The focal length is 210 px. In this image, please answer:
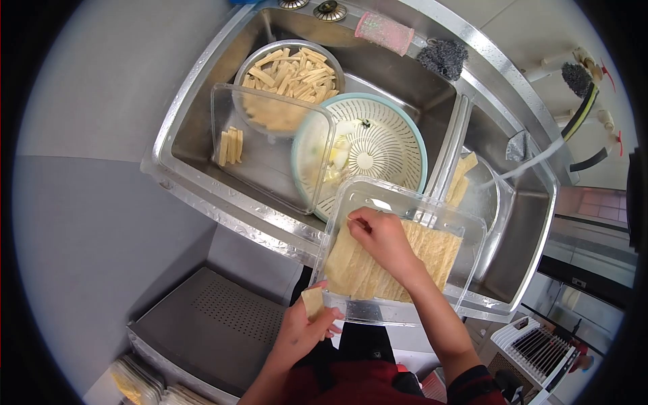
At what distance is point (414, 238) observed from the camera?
0.350 metres

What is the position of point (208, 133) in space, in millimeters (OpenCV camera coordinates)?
(-307, -174, 445)

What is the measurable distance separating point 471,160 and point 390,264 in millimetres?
427

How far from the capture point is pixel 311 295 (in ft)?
0.869

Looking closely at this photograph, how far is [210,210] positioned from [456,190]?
576 mm

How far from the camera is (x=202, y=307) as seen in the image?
70.3 centimetres

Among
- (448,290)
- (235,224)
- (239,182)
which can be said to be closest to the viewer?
(235,224)

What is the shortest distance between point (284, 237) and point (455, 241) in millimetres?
330

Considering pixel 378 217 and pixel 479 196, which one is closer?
pixel 378 217

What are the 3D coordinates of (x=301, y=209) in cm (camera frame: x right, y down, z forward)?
(-5.9, 1.8, 44.8)

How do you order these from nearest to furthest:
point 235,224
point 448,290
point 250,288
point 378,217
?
point 378,217, point 235,224, point 448,290, point 250,288

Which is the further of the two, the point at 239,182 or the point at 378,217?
the point at 239,182

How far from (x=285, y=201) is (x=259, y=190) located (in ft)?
0.230

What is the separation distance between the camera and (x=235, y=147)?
0.478 metres

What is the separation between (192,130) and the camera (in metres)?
0.376

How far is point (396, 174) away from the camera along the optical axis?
1.548 feet

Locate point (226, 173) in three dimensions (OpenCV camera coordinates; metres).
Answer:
(-0.264, -0.072, 0.491)

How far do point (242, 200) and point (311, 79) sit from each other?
1.101ft

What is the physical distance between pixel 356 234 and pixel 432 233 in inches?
6.38

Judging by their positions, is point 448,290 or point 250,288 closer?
point 448,290

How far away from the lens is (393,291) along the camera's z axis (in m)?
0.354

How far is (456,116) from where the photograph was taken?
352 millimetres

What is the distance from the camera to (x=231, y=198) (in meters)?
0.341
